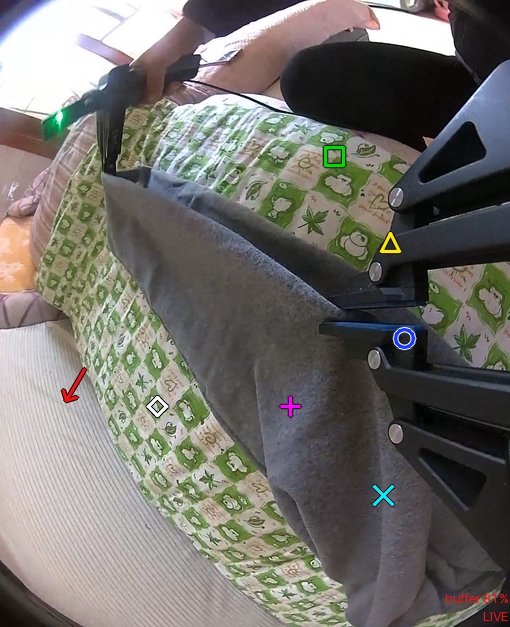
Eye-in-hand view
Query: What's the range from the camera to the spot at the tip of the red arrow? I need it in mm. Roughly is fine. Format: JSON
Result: {"answer_mm": 362}
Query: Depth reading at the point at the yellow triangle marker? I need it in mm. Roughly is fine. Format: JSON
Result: {"answer_mm": 68}
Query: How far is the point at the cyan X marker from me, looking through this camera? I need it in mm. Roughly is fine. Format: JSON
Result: {"answer_mm": 132}
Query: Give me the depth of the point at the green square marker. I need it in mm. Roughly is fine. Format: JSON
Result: {"answer_mm": 183}
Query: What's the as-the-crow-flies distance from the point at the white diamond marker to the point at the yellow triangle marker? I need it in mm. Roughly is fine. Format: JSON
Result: {"answer_mm": 308}
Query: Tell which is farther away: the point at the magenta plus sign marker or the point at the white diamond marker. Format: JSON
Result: {"answer": "point at the white diamond marker"}
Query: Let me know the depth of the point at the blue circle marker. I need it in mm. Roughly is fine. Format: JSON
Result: {"answer_mm": 68}
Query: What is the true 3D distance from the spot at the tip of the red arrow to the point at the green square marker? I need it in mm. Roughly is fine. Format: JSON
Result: {"answer_mm": 615}
